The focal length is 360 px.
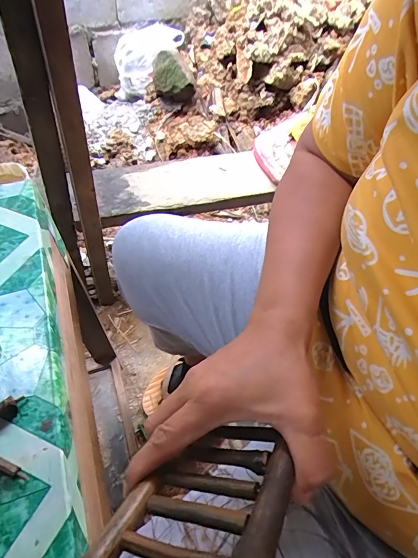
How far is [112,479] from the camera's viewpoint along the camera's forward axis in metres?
0.710

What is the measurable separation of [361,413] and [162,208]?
696mm

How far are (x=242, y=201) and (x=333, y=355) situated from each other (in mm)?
663

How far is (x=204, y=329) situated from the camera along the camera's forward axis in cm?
46.0

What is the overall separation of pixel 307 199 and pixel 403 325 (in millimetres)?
169

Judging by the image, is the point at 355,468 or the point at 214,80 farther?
the point at 214,80

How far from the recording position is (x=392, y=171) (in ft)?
0.725

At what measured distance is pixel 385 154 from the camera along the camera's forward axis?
224mm

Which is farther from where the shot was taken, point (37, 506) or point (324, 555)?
point (324, 555)

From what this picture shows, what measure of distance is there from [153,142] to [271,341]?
1182 mm

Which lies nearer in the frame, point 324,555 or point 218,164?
point 324,555

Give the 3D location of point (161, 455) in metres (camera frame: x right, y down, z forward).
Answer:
(-0.029, 0.109, 0.220)

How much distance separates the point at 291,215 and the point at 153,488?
25.5cm

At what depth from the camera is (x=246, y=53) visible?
1.261 meters

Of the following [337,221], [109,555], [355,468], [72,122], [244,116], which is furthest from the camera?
[244,116]

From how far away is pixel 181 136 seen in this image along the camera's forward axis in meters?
1.282

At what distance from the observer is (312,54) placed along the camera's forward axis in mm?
1292

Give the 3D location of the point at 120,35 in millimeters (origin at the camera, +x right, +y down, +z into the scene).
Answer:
(-338, -924, 1358)

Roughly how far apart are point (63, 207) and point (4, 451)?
584 millimetres

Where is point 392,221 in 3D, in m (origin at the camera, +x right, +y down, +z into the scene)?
(0.117, -0.037, 0.227)

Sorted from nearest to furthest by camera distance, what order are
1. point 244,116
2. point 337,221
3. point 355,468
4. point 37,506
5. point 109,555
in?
point 109,555 → point 37,506 → point 355,468 → point 337,221 → point 244,116

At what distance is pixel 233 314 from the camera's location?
1.426ft

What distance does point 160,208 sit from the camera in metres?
0.880
